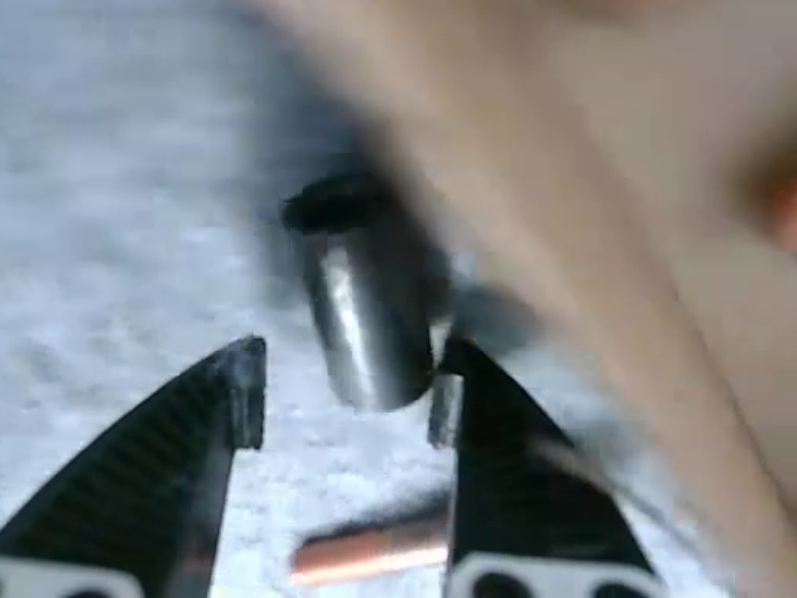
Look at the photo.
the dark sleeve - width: 0.8 inches
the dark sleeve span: 1.5 inches
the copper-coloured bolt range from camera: 6.1 inches
